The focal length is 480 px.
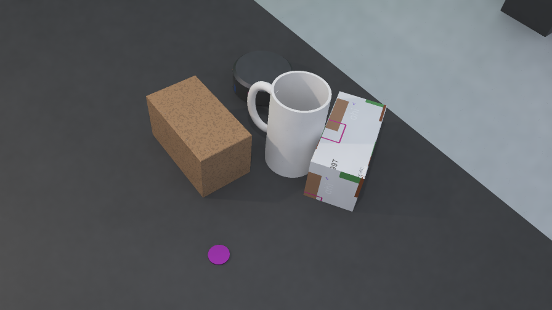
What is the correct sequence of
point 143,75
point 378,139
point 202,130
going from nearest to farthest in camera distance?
point 202,130 < point 378,139 < point 143,75

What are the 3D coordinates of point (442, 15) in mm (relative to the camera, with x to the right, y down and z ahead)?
(702, -592, 2031)

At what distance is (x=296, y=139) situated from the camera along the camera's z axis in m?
0.539

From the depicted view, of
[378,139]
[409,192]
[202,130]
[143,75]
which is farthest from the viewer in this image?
[143,75]

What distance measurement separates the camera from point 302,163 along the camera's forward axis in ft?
1.885

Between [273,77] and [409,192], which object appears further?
[273,77]

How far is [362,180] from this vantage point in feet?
1.708

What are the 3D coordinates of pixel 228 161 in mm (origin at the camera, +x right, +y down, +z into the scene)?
(-54, 7, 546)

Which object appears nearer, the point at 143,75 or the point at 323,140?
the point at 323,140

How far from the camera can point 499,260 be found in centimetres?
54.2

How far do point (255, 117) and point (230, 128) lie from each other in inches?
2.54

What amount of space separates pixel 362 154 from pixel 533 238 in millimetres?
230

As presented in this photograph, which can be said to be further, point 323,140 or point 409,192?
point 409,192

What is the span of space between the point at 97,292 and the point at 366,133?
0.337m

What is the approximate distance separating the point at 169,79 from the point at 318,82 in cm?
24.6

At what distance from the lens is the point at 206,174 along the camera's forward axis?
0.535 metres

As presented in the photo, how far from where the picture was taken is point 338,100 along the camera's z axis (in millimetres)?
591

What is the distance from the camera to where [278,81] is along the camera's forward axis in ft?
1.766

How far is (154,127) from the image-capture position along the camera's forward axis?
597 mm

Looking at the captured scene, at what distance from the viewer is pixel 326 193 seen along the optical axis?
0.559 metres

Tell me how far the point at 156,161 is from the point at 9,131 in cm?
19.3

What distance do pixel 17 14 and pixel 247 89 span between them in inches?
15.97

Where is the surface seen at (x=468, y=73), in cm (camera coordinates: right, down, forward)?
(72.0, -30.5, 179.7)
